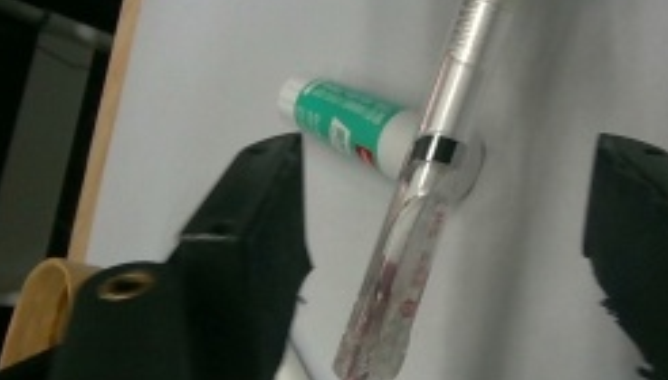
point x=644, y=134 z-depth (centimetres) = 15.7
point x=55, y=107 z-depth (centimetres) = 173.7
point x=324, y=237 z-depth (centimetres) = 25.2
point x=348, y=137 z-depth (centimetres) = 21.6
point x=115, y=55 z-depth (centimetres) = 55.7
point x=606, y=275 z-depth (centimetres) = 9.3
